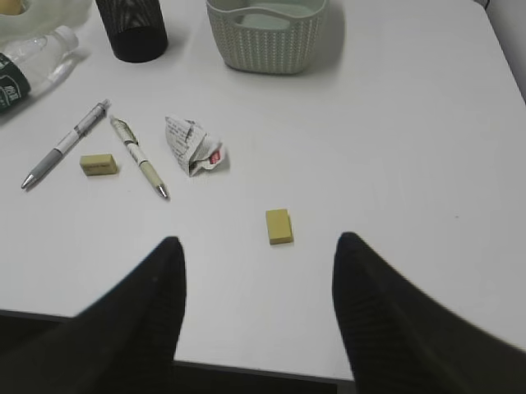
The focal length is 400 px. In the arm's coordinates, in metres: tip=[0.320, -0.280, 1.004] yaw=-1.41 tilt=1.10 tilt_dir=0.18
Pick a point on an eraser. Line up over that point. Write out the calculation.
Eraser: at (279, 226)
Spot straight below the gripper: below the picture
Offset right in the picture: about 0.011 m
Offset up in the picture: about 0.148 m
Picture right, in the arm's axes = (cos(yaw), sin(yaw)) = (cos(-1.41), sin(-1.41)) = (0.160, -0.987)
Picture up, in the arm's axes = (-sin(yaw), cos(yaw)) = (0.987, 0.160)
Move = offset right * picture right + offset up * picture up = 0.011 * (0.160, -0.987) + 0.148 * (0.987, 0.160) = (0.148, 0.013) m
New position = tip + move = (0.320, -0.280) + (0.148, 0.013) = (0.468, -0.267) m
Distance to move = sqrt(0.148^2 + 0.013^2) = 0.149 m
Lined up already (within 0.02 m)? 0.149 >= 0.02, so no
